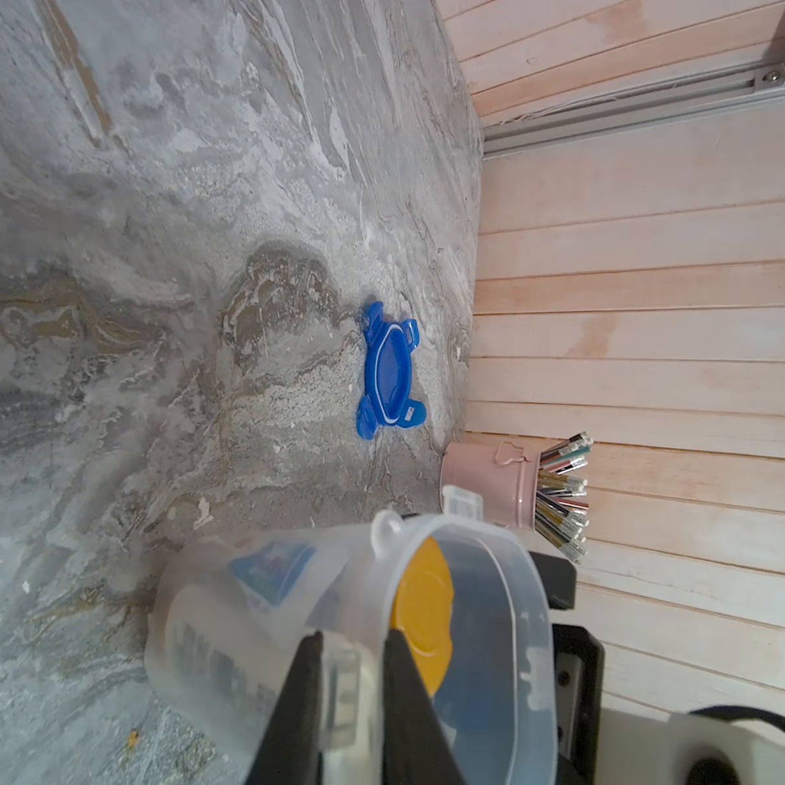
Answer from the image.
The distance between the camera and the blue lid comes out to 38.2 centimeters.
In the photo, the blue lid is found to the right of the gripper.
